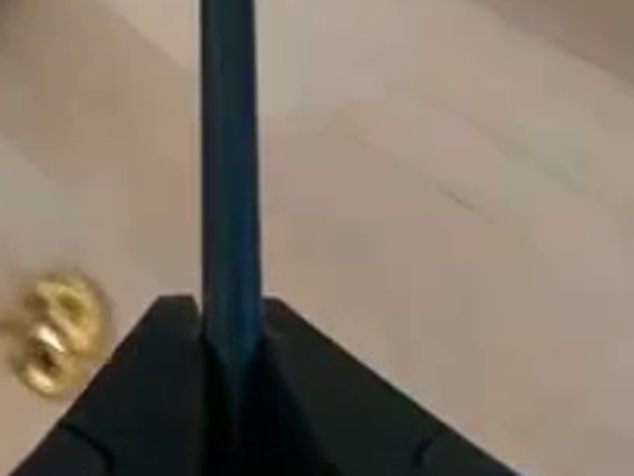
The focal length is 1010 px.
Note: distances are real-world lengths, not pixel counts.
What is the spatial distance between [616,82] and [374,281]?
0.418 feet

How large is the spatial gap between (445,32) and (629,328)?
0.480 feet

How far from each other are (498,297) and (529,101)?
0.08 metres

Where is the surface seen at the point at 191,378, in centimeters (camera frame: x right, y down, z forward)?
(-1.1, 1.2, 8.4)

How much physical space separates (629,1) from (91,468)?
40.4 cm

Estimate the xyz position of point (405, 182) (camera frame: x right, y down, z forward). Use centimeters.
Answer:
(3.7, -2.5, 45.7)

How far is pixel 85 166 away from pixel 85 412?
47.3cm

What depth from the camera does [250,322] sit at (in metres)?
0.10

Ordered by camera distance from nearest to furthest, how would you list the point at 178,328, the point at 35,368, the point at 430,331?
the point at 178,328
the point at 430,331
the point at 35,368

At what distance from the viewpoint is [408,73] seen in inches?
18.28

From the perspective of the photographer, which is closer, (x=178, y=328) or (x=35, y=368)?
(x=178, y=328)

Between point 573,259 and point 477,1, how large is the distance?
120 mm

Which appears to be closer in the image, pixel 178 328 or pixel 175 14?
pixel 178 328

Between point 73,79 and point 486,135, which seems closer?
point 486,135

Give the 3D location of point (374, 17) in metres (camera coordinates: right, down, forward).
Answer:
(0.025, -0.103, 0.475)

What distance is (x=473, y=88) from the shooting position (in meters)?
0.45

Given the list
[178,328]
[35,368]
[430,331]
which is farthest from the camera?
[35,368]

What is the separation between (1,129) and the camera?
564 mm

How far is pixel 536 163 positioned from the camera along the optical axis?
0.43m

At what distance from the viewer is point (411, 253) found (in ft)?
1.48

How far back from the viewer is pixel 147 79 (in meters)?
0.52

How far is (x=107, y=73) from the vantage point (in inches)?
21.17

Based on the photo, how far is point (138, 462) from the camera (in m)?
0.07
